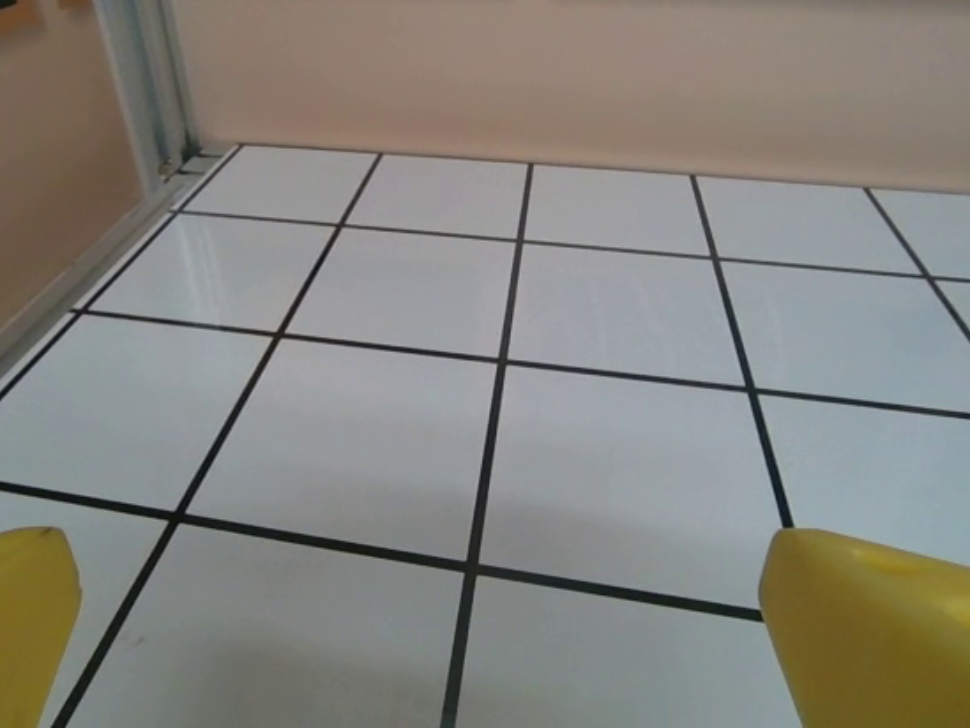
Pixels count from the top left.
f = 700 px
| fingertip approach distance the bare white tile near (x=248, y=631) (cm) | 7 |
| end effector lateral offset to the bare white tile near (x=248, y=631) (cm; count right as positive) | -5 |
